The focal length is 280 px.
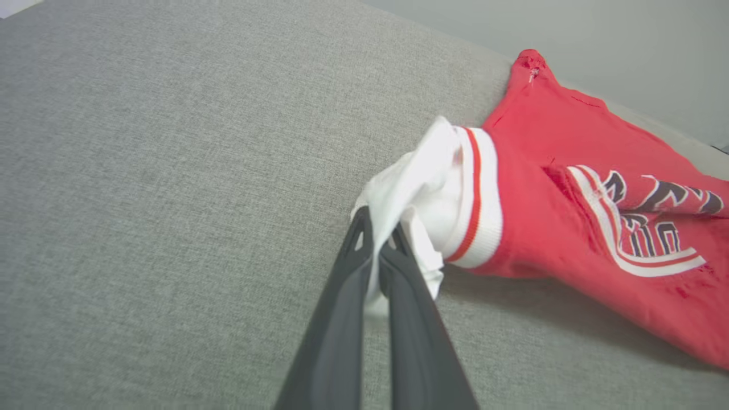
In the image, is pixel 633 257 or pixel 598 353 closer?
pixel 598 353

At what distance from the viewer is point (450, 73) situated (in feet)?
0.881

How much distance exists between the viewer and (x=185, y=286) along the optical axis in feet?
0.406

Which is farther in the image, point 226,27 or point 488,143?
point 226,27

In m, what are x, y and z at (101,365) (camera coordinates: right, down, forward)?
(-0.104, 0.068, 0.104)

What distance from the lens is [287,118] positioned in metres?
0.185

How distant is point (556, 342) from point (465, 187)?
11.4 centimetres

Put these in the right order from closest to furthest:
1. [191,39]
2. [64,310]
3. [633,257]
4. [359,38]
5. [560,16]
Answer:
[64,310], [633,257], [191,39], [359,38], [560,16]

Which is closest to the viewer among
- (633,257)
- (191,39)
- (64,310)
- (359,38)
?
(64,310)

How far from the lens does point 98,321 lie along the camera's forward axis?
0.361ft

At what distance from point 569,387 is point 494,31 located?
0.609 metres

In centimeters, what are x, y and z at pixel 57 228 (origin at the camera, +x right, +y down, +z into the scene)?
(-14.1, 1.5, 12.2)

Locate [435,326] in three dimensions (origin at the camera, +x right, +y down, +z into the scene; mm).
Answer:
(16, 29, 61)

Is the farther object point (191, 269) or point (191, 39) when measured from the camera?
point (191, 39)

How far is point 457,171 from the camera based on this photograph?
115 millimetres

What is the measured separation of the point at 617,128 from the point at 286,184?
0.369 metres

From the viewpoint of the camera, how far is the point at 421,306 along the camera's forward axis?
65 millimetres

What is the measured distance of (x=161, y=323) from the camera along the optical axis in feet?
0.379

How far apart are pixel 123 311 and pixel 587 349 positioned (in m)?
0.236

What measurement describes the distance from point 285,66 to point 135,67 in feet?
0.329

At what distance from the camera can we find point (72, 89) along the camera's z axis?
0.162 m

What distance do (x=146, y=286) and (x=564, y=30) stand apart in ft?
2.388

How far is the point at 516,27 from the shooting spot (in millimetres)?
536
